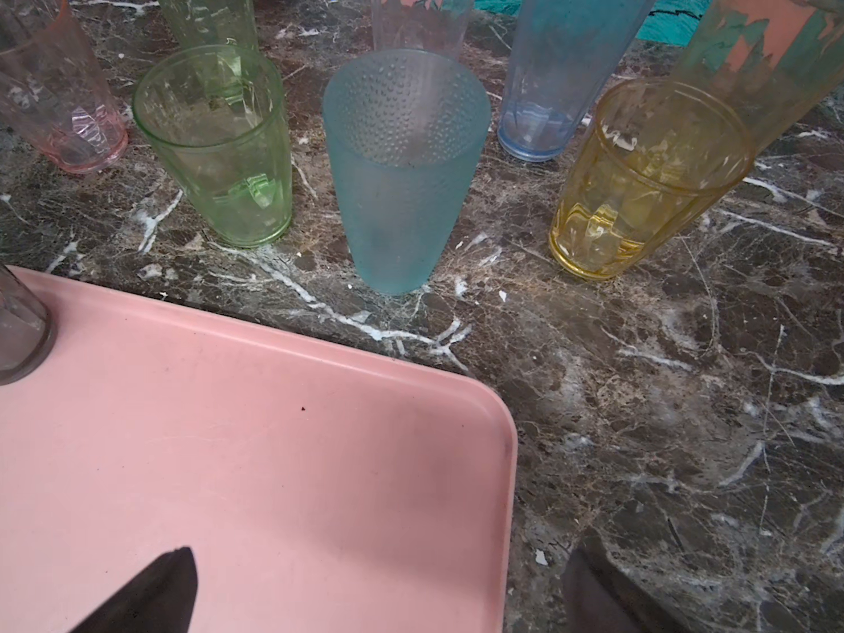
Which direction, left or right as seen in the image, should the tall amber tumbler at pixel (770, 53) be nudged to get it farther from the frosted teal tumbler at pixel (406, 103)?
right
If we cropped this photo down to only its right half, would the tall amber tumbler at pixel (770, 53) still be in it?
yes
